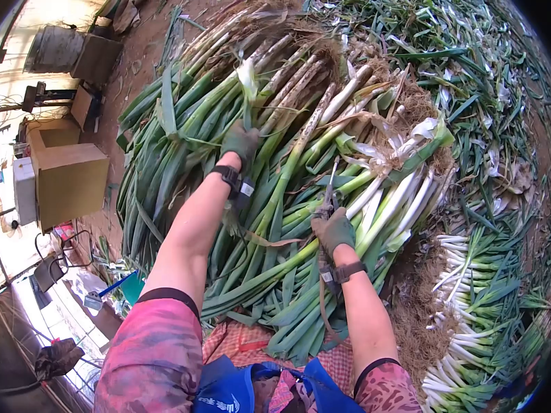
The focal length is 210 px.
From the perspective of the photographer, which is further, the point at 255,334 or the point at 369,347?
the point at 255,334

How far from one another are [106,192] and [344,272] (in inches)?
69.57

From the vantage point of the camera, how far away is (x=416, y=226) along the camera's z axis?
626 mm

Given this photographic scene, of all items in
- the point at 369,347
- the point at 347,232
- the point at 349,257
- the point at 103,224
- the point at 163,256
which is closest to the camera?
the point at 163,256

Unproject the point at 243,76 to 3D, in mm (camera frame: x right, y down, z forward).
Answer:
(-74, -322, 447)

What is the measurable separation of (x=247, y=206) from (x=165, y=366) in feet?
1.519

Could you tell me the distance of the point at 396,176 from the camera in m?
0.474

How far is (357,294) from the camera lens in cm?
35.8

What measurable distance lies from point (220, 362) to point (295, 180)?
1.534ft

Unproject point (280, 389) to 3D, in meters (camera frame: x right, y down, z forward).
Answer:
(0.007, 0.170, 0.142)

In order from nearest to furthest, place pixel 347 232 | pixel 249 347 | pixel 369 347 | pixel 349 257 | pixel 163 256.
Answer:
1. pixel 163 256
2. pixel 369 347
3. pixel 349 257
4. pixel 347 232
5. pixel 249 347

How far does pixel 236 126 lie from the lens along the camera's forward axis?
1.450 feet

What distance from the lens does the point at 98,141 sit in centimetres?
119.7

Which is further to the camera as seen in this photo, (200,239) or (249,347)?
(249,347)

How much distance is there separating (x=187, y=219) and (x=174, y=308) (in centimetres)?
13.7

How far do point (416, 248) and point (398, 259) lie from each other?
0.121 metres

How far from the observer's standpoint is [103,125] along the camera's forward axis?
1155 millimetres

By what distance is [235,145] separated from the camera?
41.0cm

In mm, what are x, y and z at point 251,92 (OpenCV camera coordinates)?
(-53, -269, 444)

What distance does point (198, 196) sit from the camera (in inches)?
12.59

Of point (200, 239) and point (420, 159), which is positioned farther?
point (420, 159)

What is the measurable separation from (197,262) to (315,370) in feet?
0.985

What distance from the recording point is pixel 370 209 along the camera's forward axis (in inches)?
19.94
